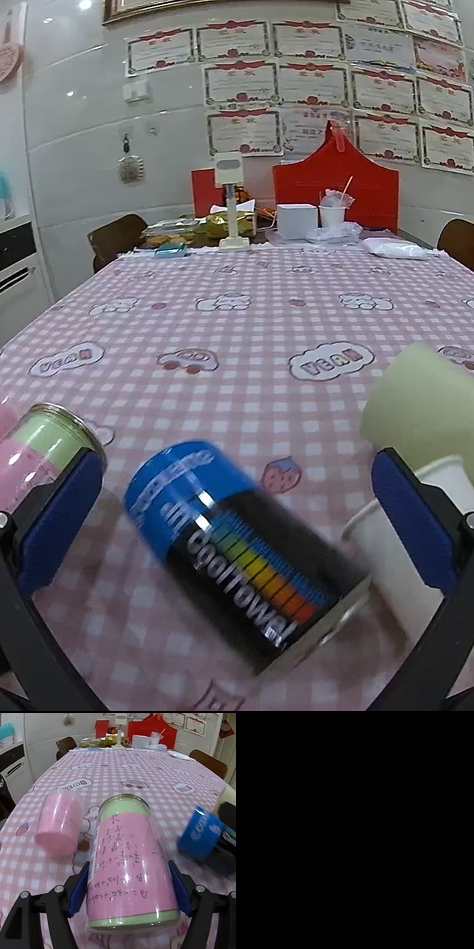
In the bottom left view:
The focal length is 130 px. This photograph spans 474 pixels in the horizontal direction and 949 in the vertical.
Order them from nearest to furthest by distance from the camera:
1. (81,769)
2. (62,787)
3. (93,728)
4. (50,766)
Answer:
(62,787)
(81,769)
(93,728)
(50,766)

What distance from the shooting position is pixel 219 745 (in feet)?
4.32

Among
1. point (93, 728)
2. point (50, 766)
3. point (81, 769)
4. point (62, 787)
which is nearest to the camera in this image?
point (62, 787)

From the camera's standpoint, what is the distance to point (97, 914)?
0.216 feet

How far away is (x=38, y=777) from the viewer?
115.2 centimetres

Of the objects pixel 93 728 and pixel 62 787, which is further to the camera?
pixel 93 728

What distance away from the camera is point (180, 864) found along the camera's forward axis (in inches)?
6.11

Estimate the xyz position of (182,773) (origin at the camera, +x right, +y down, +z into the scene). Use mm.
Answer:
(244, -219, 410)

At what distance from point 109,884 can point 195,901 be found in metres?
0.06

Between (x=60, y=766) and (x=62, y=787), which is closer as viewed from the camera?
(x=62, y=787)

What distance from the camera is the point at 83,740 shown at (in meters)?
0.64

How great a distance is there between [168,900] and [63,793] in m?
0.17

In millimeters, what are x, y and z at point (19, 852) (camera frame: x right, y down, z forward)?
(-154, 33, 154)

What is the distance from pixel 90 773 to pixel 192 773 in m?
0.42

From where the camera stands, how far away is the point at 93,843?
0.370 ft

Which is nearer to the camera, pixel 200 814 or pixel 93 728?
pixel 200 814

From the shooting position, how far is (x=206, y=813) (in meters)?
0.13

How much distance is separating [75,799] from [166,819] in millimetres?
156

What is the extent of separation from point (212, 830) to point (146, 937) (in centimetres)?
13.8

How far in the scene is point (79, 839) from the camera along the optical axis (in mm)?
179

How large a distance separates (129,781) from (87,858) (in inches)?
9.36

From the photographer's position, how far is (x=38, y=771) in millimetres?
1102

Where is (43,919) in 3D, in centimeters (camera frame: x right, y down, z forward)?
(-8.5, 9.7, 9.8)
